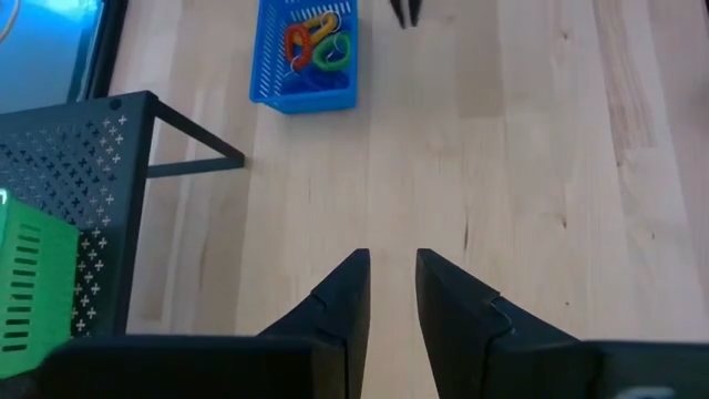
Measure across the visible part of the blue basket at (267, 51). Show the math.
True size: about 11.2 cm
Edge pixels: (254, 57), (357, 57)
Size in the image = 357 - 254 = 103 px
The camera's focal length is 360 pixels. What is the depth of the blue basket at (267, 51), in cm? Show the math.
Depth = focal length * true size / size in the image = 360 * 11.2 / 103 = 39.1 cm
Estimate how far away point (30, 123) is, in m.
0.299
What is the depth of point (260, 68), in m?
0.391
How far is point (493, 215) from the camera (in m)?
0.345
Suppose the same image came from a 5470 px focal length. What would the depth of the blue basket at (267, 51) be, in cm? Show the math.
Depth = focal length * true size / size in the image = 5470 * 11.2 / 103 = 594.8 cm
